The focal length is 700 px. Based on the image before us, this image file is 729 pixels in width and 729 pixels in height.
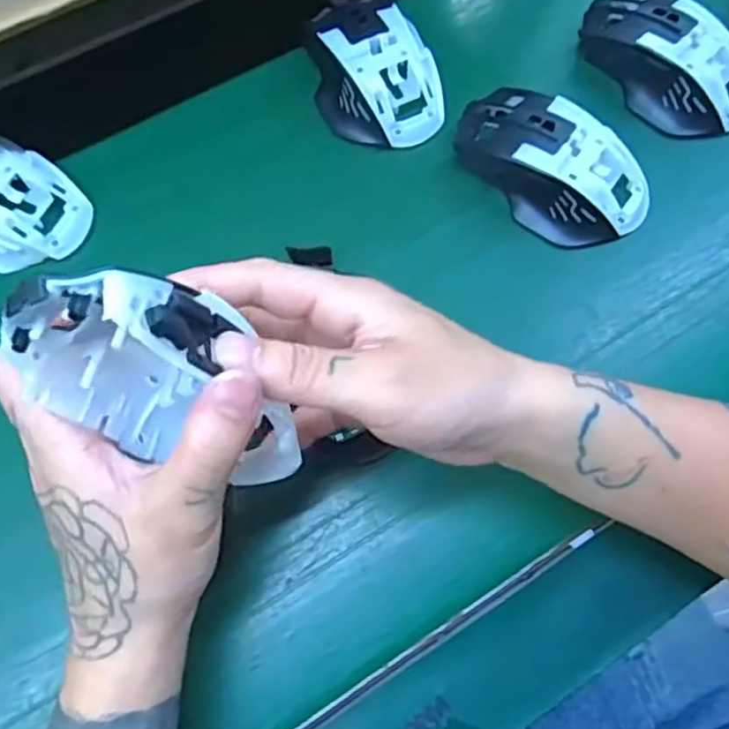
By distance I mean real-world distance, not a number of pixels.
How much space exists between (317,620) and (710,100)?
0.358m

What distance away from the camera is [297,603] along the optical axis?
340 mm

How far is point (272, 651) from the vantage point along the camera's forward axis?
1.097 feet

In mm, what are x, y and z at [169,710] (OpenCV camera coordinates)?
(-73, 130, 276)

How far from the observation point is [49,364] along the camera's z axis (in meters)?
0.246

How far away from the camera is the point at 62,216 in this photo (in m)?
0.391

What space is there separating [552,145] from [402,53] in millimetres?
105

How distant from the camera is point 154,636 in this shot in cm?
26.2

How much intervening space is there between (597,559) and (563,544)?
17 millimetres

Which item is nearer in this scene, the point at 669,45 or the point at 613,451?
the point at 613,451

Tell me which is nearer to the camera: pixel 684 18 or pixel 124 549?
pixel 124 549

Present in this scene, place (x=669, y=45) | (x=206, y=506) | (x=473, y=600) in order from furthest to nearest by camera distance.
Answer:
(x=669, y=45)
(x=473, y=600)
(x=206, y=506)

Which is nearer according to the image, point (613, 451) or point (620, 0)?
point (613, 451)

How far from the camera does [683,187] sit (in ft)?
1.311

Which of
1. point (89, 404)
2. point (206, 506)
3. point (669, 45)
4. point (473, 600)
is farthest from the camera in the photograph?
point (669, 45)

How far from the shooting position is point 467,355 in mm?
254

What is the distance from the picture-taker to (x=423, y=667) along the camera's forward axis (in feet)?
1.081

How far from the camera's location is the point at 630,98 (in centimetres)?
41.6

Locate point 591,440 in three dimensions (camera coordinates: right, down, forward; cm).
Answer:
(8.9, 2.9, 27.1)

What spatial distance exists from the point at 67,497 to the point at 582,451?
0.189 meters

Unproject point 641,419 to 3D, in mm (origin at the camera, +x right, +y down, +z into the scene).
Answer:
(108, 21, 270)

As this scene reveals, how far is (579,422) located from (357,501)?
130mm

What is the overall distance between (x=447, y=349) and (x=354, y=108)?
0.705 feet
